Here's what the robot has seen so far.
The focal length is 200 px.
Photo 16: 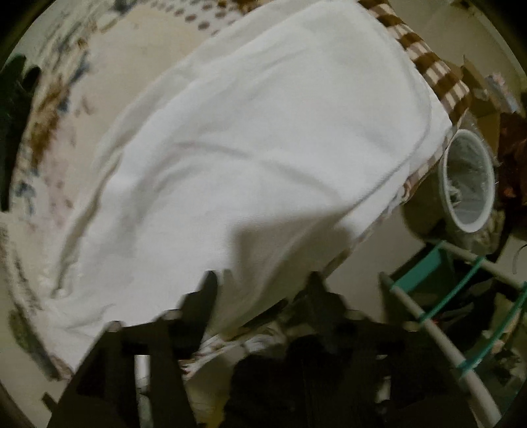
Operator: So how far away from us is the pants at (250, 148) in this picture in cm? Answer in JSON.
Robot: {"estimate_cm": 12.5}
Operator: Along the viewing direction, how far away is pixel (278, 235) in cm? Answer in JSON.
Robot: {"estimate_cm": 14.0}
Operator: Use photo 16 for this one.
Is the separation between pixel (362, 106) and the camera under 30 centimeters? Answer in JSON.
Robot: {"estimate": true}
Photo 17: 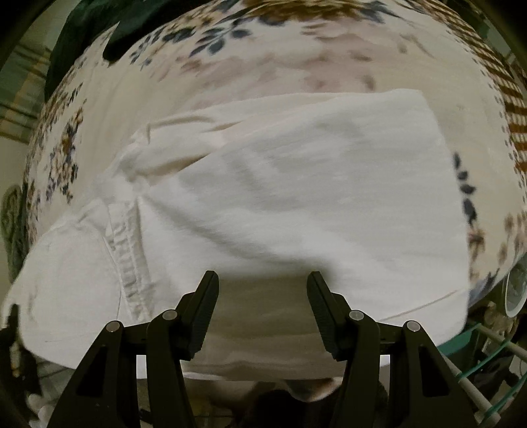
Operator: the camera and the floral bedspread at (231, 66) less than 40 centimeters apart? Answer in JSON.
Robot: {"estimate": true}
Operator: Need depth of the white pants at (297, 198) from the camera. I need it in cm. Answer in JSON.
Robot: {"estimate_cm": 11.2}
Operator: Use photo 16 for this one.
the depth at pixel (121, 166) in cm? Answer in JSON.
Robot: {"estimate_cm": 12.8}
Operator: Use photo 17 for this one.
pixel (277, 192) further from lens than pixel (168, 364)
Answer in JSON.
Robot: {"estimate": true}
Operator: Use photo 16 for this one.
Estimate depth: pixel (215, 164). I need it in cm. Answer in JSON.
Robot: {"estimate_cm": 12.7}
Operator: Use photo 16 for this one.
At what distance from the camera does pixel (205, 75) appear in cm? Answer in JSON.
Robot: {"estimate_cm": 11.1}
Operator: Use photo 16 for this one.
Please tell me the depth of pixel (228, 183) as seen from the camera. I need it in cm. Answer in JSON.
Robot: {"estimate_cm": 13.0}
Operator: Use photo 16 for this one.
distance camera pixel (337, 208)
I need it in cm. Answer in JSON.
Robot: {"estimate_cm": 13.4}
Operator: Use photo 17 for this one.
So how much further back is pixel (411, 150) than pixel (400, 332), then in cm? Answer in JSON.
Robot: {"estimate_cm": 3.2}
